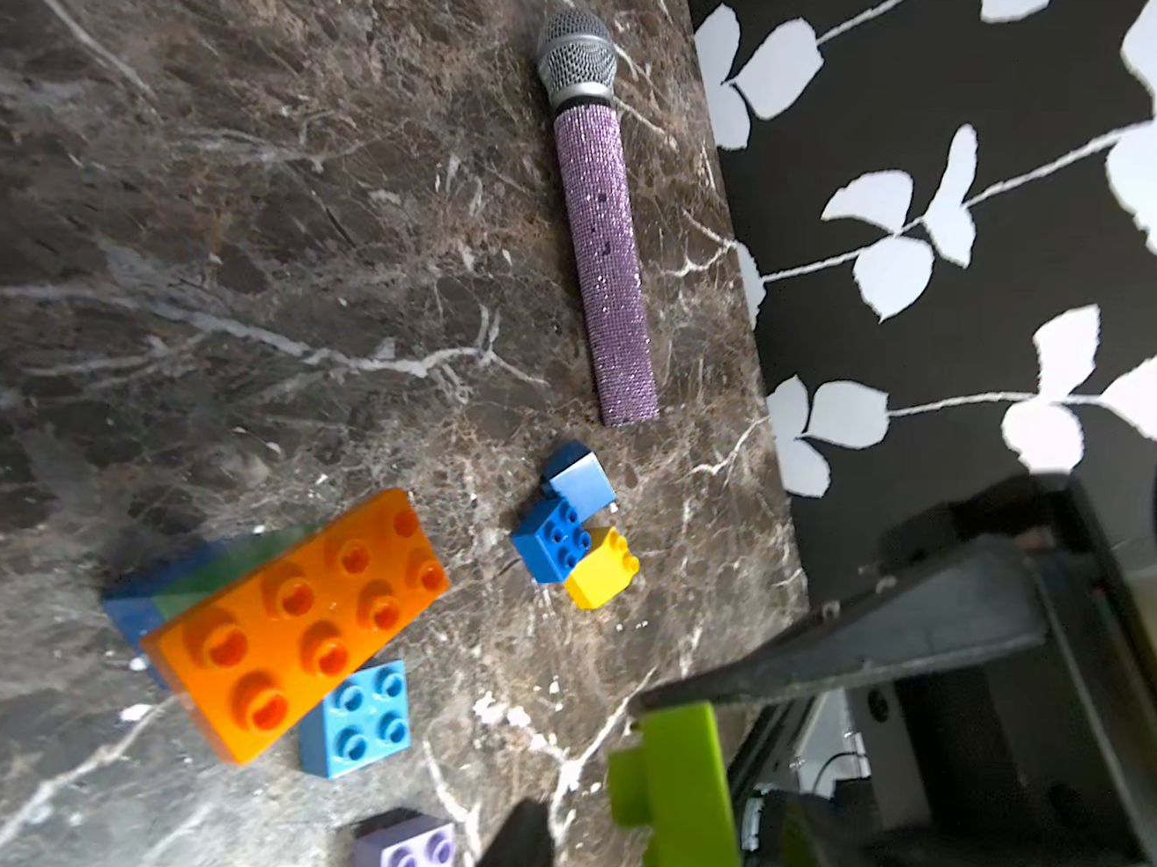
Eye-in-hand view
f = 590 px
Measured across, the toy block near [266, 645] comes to 1.2 inches.
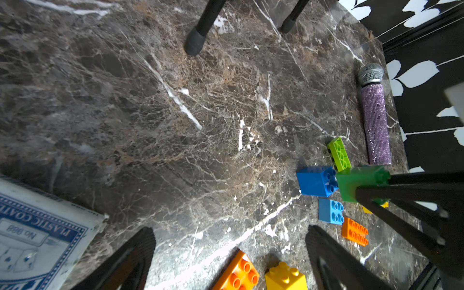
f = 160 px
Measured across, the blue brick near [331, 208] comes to 1.5 inches.
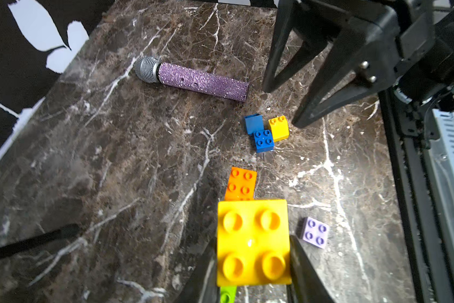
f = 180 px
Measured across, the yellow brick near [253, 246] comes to 1.2 inches.
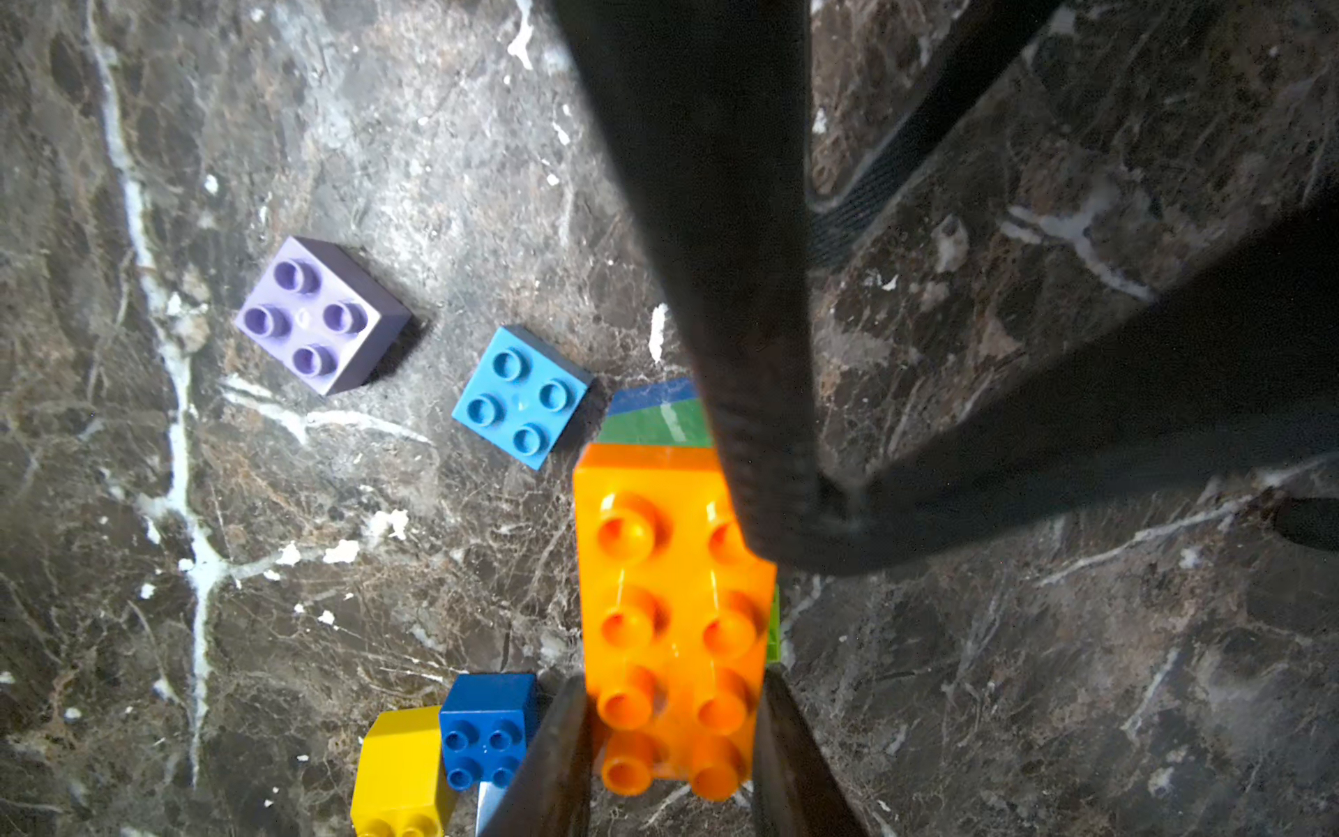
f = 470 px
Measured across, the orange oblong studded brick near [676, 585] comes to 1.2 inches.
